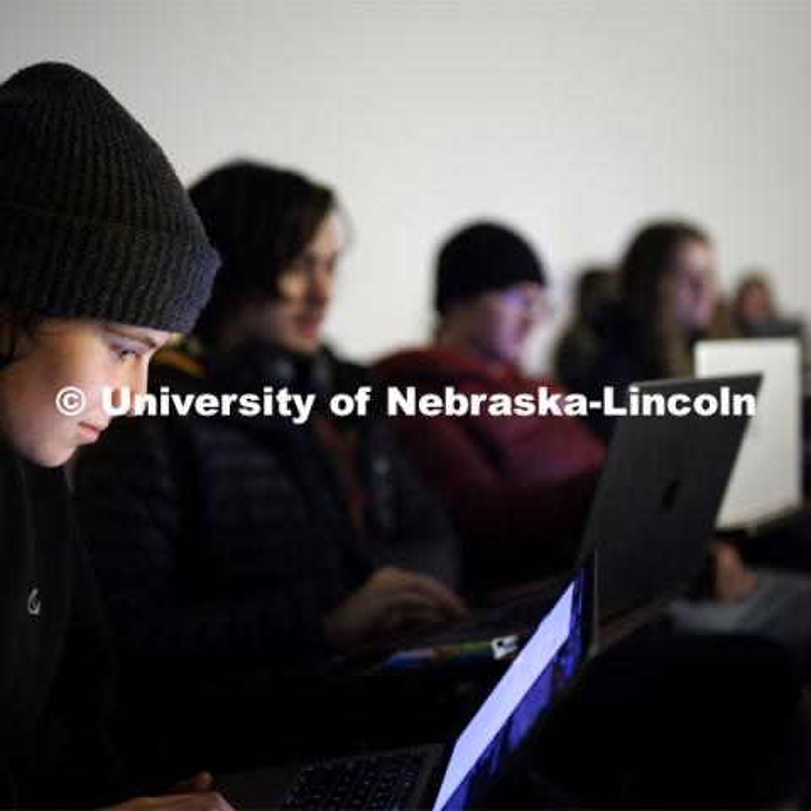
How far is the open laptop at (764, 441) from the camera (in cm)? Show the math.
Edges: (744, 340), (755, 527)
Physical size ≈ 28.5 cm
Size in pixels = √((755 - 744)² + (527 - 340)²) = 187 px
Focal length ≈ 910 px
Distance from the camera = focal length · physical size / size in pixels = 910 · 28.5 / 187 = 138.7 cm
